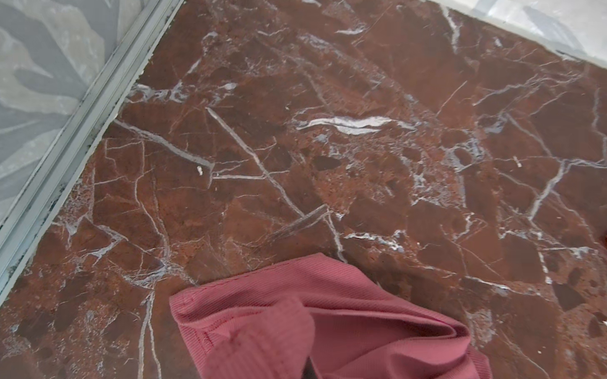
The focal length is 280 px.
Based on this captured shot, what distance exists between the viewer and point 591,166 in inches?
12.44

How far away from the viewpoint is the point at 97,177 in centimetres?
25.2

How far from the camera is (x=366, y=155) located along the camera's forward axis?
11.40 inches

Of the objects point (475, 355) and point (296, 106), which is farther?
point (296, 106)

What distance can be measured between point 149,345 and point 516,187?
0.371m

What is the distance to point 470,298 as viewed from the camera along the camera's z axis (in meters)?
0.259

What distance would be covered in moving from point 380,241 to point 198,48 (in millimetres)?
265

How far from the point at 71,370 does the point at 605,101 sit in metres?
0.590

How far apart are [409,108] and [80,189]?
0.331 meters

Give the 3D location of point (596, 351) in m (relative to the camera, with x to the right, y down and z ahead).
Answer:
(0.263, 0.137, 0.258)

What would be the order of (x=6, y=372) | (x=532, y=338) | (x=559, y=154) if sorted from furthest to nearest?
(x=559, y=154) > (x=532, y=338) > (x=6, y=372)

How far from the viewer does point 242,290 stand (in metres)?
0.234

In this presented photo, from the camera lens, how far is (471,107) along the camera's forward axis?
0.321 meters

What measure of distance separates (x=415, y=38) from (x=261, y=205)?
25.6cm

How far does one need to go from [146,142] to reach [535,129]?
407 millimetres

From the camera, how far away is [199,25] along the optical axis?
0.313m

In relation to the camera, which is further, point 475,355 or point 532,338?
point 532,338

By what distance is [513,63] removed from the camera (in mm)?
346

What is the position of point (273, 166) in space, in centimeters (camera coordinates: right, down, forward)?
(-3.0, -2.1, 27.5)

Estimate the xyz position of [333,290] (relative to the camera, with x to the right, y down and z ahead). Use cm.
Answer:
(2.5, 7.9, 23.4)

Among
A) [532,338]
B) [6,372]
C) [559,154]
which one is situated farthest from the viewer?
[559,154]

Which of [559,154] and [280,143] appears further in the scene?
[559,154]

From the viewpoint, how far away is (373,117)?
30.3 cm
